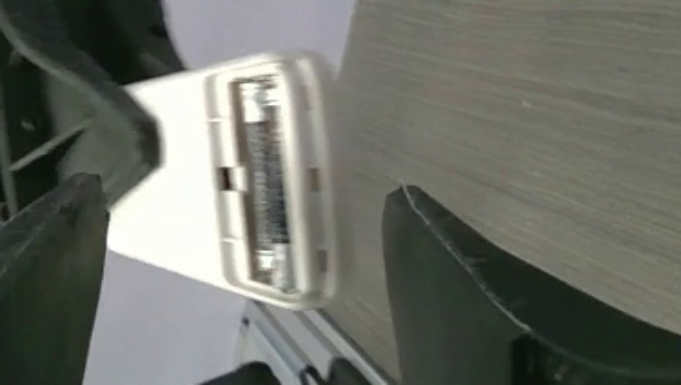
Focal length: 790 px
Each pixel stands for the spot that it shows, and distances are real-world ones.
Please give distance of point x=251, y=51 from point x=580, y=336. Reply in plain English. Best guess: 28.3 in.
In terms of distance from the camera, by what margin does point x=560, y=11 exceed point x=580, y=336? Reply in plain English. Roughly 15.6 in.
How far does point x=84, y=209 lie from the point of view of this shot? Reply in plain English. Close to 5.0 in.
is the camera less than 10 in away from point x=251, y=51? No
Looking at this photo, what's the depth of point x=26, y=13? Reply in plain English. It's about 10.1 in away.
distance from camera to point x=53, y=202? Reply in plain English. 4.8 in, roughly.
